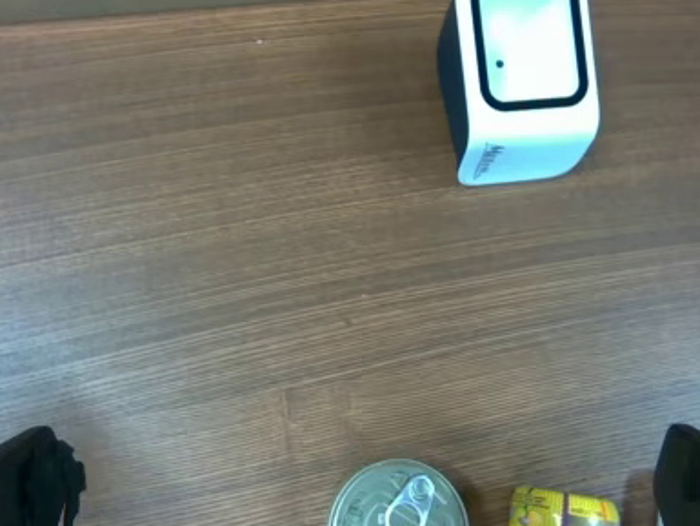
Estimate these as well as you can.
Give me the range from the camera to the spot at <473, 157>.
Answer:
14.9 inches
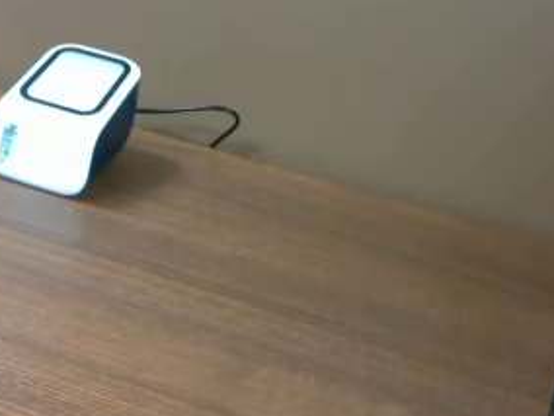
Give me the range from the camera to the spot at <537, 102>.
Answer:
23.2 inches
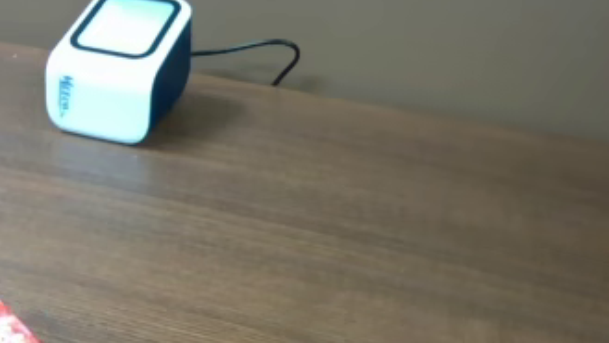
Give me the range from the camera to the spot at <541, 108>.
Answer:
23.1 inches
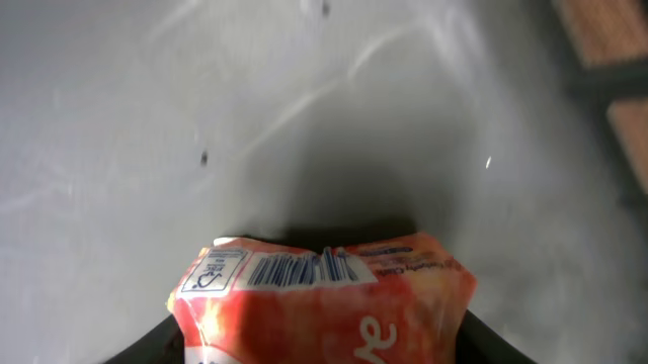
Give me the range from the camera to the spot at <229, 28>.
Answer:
3.3 inches
